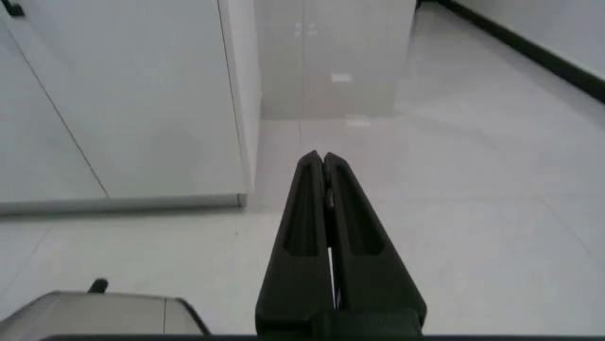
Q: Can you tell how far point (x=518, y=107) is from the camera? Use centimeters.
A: It's 136.3 centimeters away.
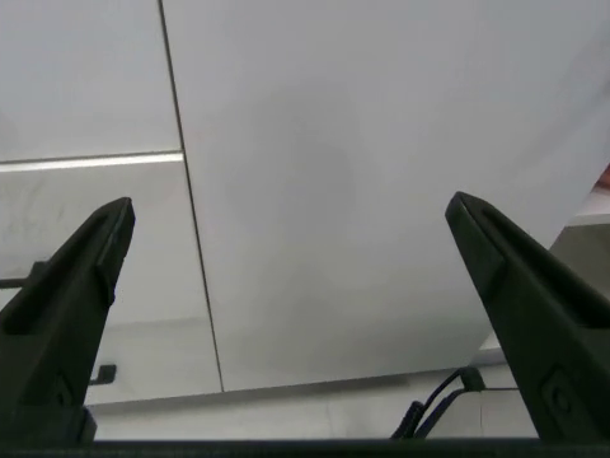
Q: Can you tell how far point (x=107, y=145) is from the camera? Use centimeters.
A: It's 30.3 centimeters away.
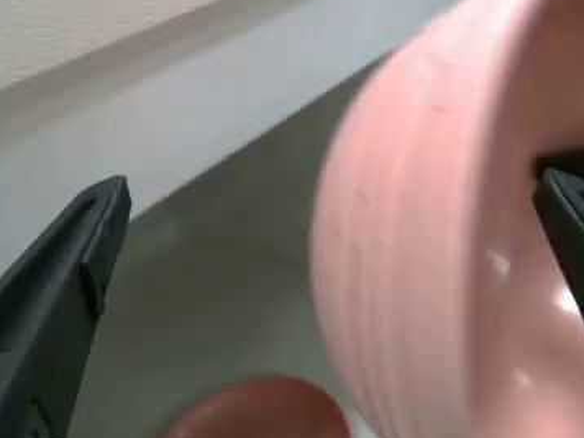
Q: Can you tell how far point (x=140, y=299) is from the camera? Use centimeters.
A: It's 67.8 centimeters away.
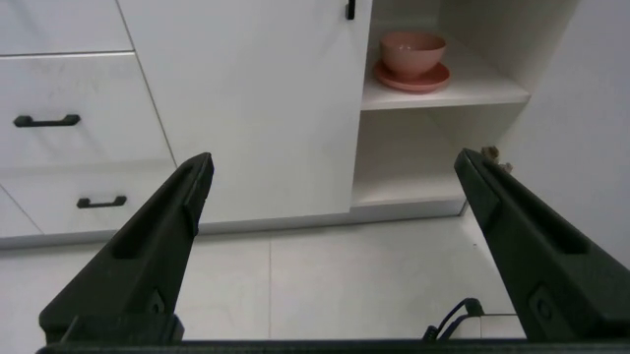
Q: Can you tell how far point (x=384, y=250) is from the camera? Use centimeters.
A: It's 87.3 centimeters away.
